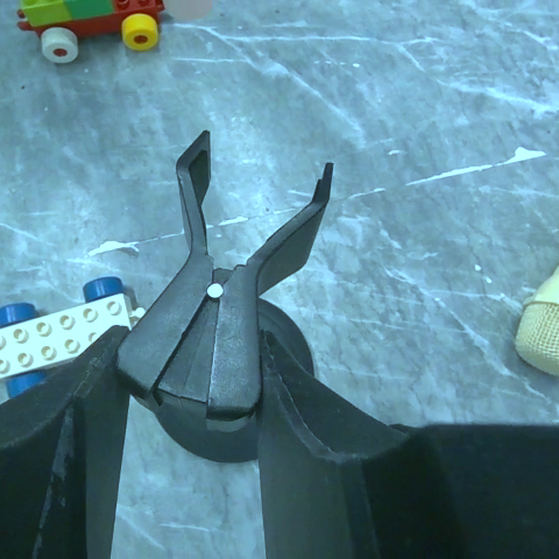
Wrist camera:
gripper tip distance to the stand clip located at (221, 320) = 24 mm
